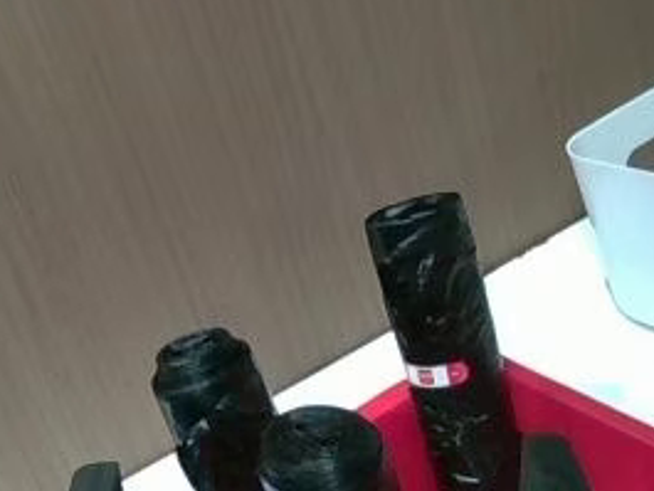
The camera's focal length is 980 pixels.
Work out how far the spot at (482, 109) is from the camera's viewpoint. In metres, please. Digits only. 0.680
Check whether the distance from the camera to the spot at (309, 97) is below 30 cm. no
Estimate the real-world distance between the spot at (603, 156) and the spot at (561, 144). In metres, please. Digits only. 0.124
